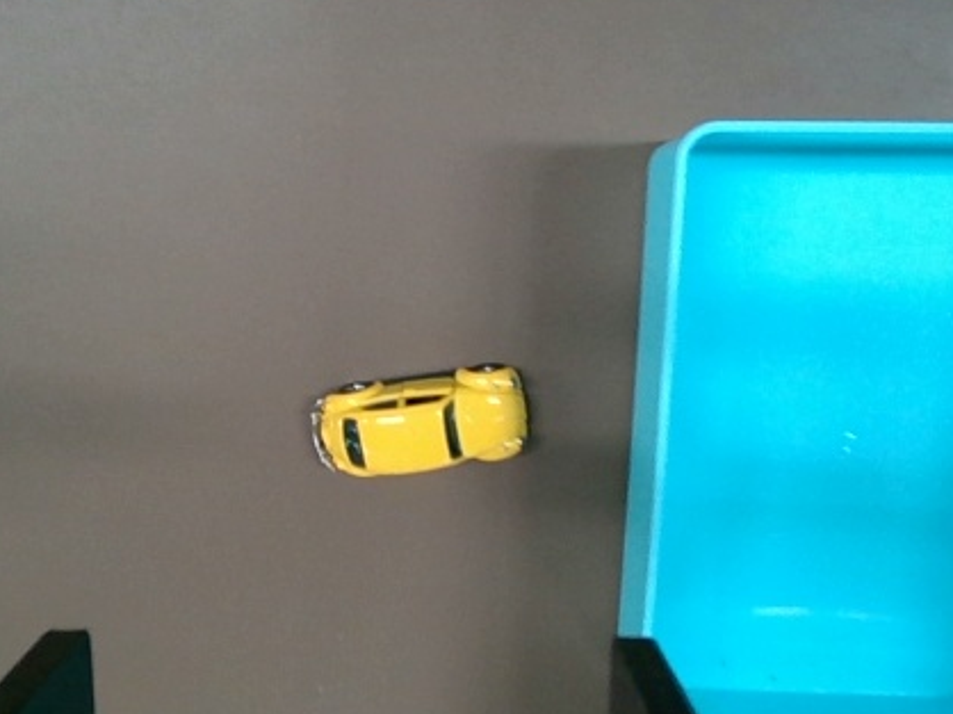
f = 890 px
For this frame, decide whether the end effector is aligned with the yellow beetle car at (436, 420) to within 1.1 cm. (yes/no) no
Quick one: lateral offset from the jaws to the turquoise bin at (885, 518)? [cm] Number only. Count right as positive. 26.2
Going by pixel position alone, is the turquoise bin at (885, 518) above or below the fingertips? above
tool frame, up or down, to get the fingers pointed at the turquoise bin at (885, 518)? down
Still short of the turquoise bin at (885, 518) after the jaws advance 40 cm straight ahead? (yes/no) no
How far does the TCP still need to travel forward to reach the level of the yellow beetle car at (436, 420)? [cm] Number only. 26.8
